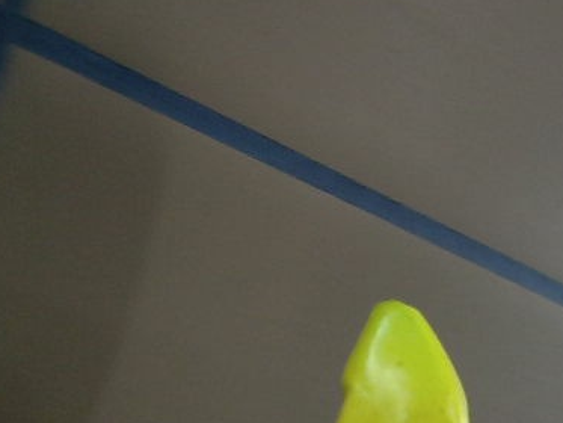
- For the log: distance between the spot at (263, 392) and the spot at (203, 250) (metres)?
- 0.059 m
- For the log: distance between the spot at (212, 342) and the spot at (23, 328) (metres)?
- 0.064 m
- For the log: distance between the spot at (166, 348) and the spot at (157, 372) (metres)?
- 0.009 m
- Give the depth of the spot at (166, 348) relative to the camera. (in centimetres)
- 25.4 cm
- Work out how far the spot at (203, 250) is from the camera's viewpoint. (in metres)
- 0.261 m
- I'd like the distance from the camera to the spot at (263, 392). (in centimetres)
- 26.7 cm
